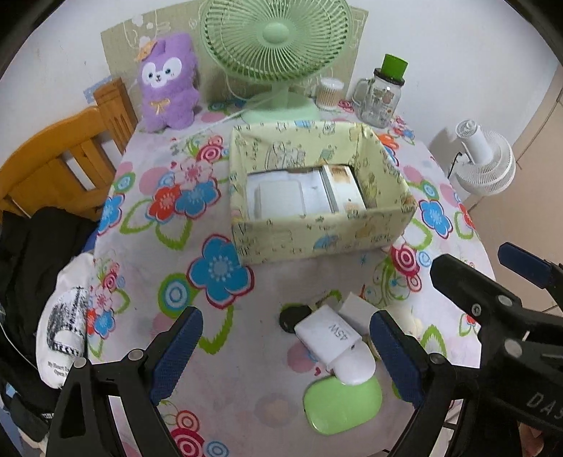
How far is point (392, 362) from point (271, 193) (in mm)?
238

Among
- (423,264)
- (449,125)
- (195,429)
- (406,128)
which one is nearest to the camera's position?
(195,429)

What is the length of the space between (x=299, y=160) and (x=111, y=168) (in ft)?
1.929

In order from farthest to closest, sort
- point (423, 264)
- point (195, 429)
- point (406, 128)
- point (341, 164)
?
1. point (406, 128)
2. point (341, 164)
3. point (423, 264)
4. point (195, 429)

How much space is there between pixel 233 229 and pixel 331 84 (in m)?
0.433

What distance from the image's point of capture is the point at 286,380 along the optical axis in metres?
0.203

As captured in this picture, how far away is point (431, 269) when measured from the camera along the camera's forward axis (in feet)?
0.307

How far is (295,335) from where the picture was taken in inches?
9.08

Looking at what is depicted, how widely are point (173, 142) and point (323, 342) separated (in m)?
0.437

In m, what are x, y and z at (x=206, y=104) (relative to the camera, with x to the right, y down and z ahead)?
(-0.186, -0.313, 0.471)

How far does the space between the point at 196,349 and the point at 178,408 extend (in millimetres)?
82

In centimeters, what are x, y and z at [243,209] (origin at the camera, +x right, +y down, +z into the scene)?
(-3.6, -1.8, 21.4)

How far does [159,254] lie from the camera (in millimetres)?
268

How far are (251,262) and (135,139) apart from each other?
41.6 centimetres

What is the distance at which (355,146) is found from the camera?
0.311 meters

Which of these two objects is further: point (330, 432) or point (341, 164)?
point (341, 164)

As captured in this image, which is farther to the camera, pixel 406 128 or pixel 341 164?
pixel 406 128

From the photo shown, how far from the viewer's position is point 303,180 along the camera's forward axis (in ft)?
1.113

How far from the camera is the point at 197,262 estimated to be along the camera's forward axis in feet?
0.878

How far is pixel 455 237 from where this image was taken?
1.047ft

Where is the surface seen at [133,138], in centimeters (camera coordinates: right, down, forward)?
(-33.9, -21.5, 40.1)

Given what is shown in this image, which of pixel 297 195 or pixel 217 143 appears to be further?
pixel 217 143

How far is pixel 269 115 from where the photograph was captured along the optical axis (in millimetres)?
414
